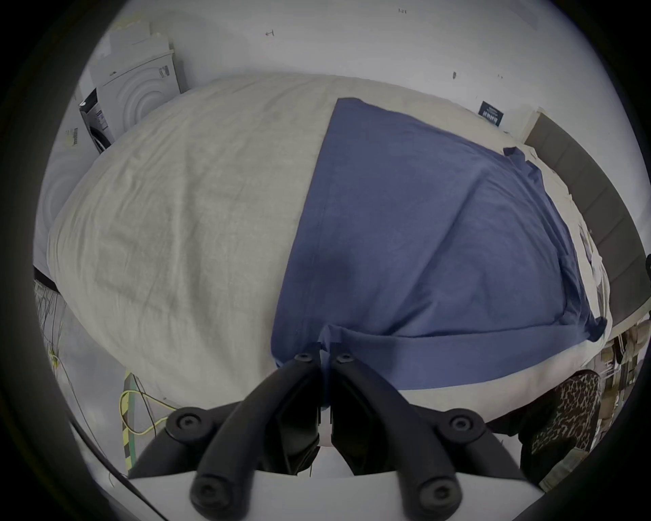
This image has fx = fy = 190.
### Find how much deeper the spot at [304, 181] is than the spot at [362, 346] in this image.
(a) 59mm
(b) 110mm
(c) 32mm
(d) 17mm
a

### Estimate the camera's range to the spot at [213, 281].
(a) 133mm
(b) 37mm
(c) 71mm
a

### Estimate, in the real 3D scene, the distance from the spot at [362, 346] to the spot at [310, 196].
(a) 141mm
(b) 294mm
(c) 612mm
a

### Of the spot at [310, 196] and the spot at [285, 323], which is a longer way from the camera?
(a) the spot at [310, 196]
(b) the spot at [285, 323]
a

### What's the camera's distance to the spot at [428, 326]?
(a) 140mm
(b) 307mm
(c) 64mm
a

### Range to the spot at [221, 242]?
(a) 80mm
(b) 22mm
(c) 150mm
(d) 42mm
c

